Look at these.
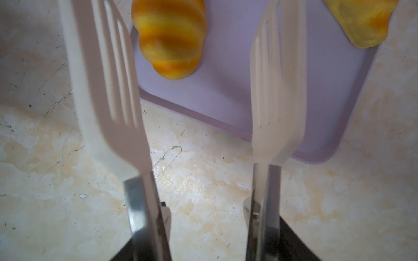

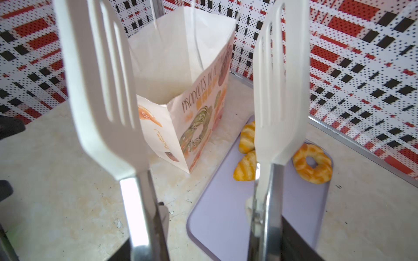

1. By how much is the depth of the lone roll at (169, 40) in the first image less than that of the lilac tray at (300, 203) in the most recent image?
23.8cm
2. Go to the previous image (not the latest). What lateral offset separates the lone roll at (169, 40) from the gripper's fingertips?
3.5cm to the left
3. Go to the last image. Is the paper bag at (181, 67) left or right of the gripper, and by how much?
7.2cm to the left
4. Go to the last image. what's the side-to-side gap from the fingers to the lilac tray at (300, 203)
22.5cm to the right
